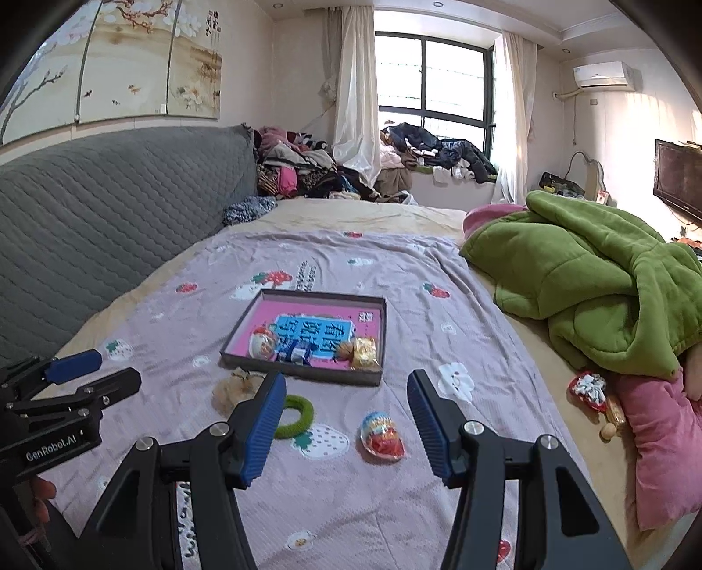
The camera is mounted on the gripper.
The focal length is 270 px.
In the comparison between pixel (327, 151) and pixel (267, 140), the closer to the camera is pixel (267, 140).
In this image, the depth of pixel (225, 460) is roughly 0.07 m.
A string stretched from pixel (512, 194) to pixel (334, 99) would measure 2.05 m.
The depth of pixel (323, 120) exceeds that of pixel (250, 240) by 1.24 m.
